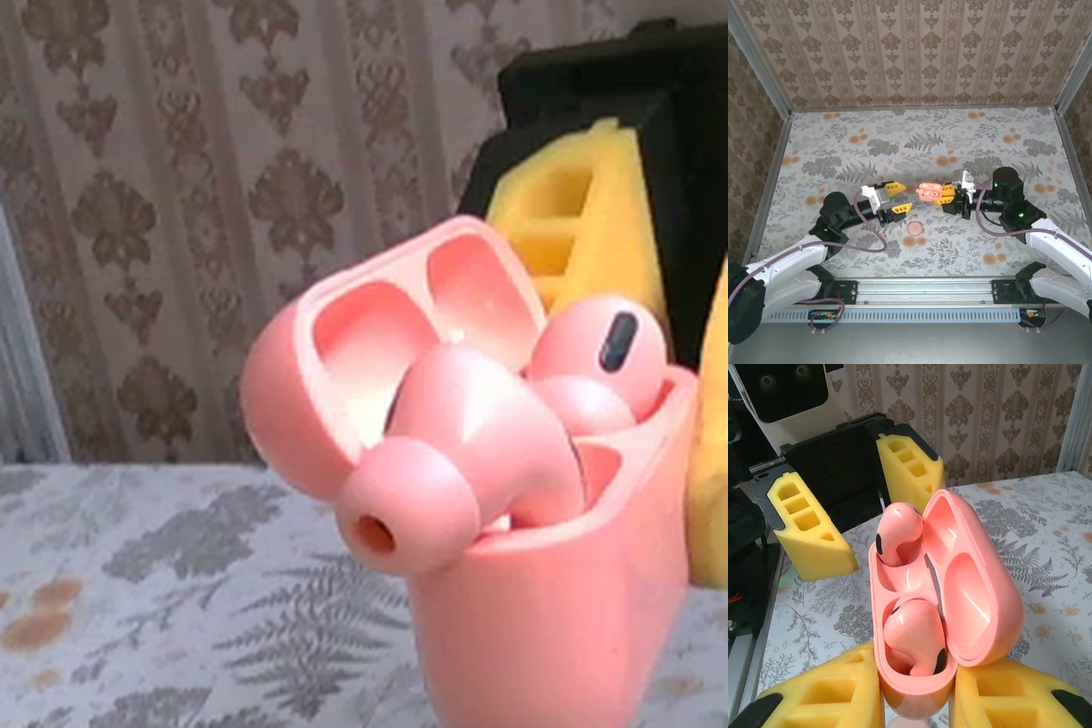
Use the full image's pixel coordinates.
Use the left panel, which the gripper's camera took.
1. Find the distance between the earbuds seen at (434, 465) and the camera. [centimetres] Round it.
10cm
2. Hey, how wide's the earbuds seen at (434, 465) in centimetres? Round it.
2cm
